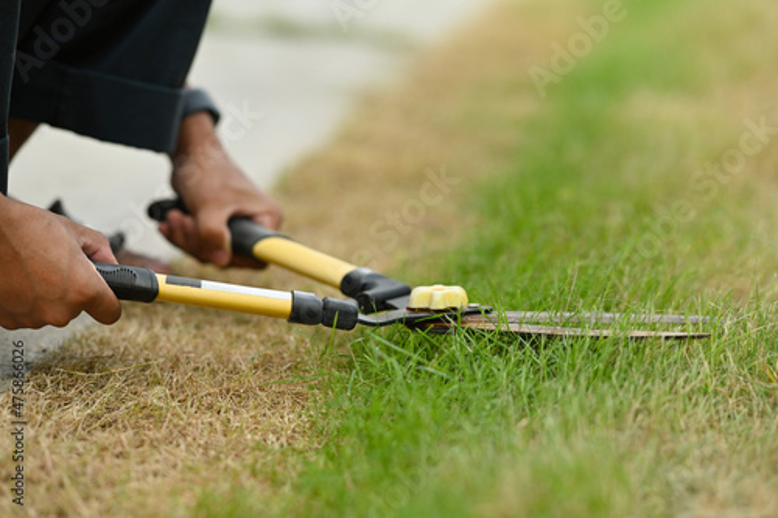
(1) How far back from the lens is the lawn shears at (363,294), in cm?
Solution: around 118.0 cm
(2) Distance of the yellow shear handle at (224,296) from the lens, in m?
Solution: around 1.110 m
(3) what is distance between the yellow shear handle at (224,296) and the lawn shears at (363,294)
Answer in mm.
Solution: around 134 mm
